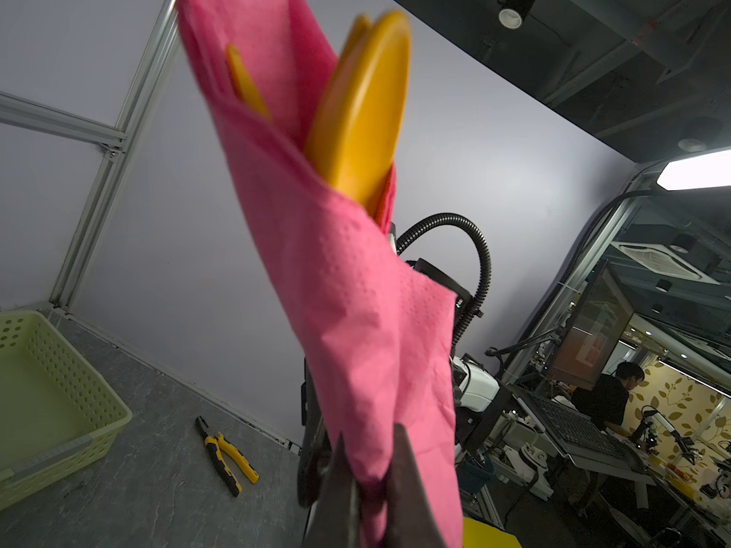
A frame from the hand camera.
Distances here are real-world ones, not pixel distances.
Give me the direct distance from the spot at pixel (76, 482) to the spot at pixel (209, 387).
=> 31.9 centimeters
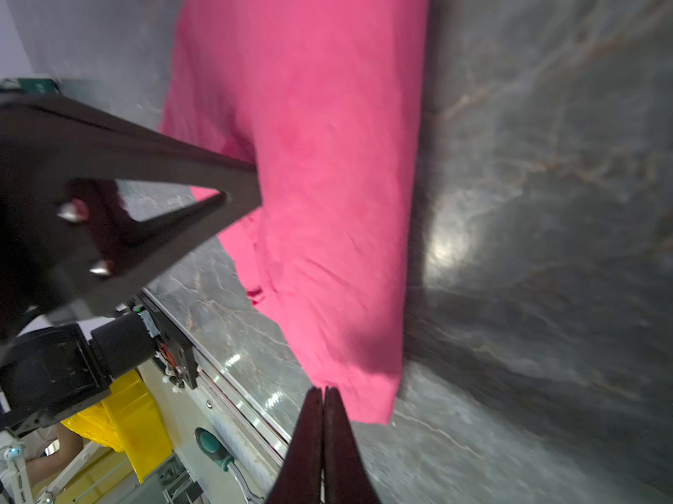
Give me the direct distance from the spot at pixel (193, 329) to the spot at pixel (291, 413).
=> 14.4 centimeters
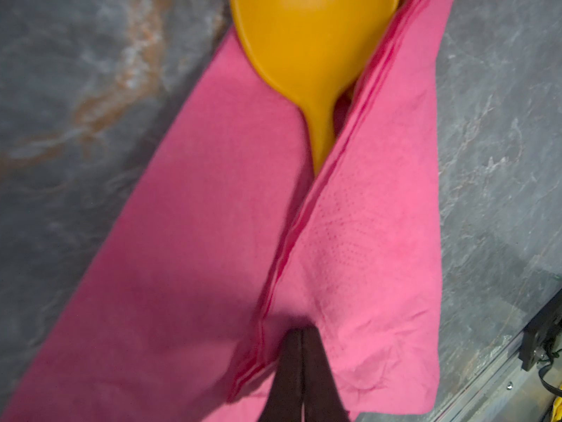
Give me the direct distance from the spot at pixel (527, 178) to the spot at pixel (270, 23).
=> 19.0 centimeters
